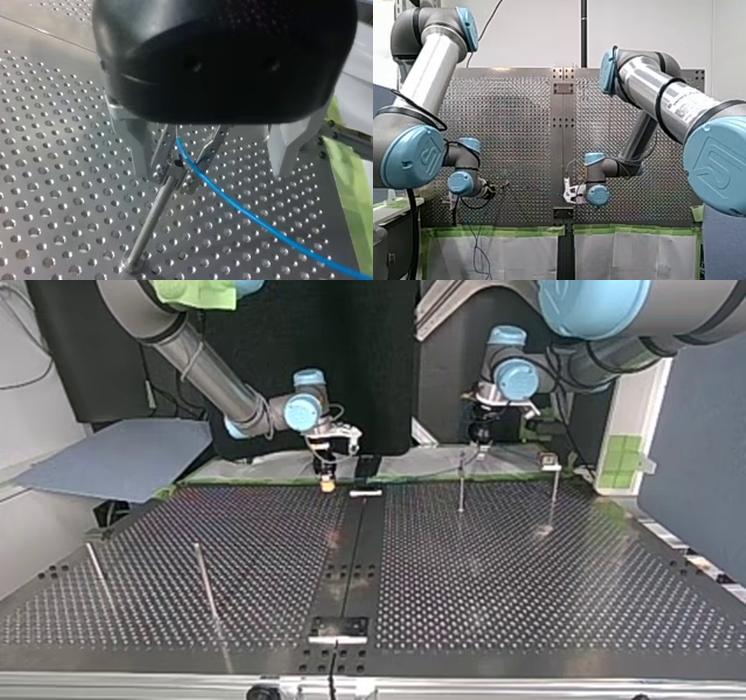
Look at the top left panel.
Which is farther out, the spot at column 370, row 249 or the upright post at column 144, row 237?

The spot at column 370, row 249

camera to the spot at column 1, row 12 distance pls

Approximately 476 mm

I'm trying to figure out if the spot at column 183, row 219 or the spot at column 171, row 167 is closer to the camera. Which?

The spot at column 171, row 167

Could you estimate how far the spot at column 20, row 177 is from the camera?

Approximately 307 mm

